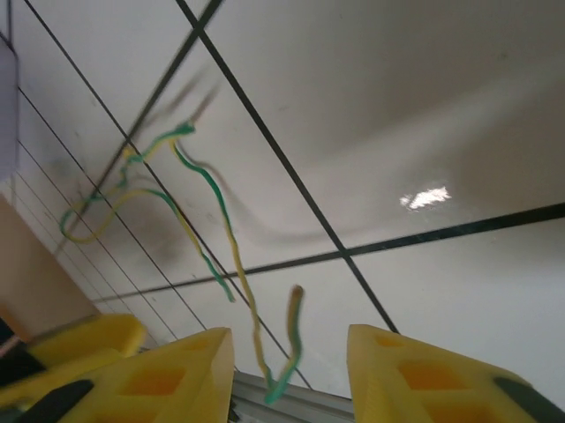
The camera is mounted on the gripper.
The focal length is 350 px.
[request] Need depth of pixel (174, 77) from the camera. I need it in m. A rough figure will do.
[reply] 0.15 meters.
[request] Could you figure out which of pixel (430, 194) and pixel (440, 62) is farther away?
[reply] Pixel (430, 194).
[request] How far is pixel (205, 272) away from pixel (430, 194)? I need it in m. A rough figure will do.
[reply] 0.17 meters.
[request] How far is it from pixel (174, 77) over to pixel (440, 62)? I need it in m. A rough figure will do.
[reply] 0.11 meters.
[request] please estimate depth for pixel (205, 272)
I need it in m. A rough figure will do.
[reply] 0.24 meters.
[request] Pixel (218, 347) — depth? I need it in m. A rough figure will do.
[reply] 0.08 meters.
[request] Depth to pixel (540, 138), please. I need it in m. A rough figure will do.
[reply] 0.08 meters.
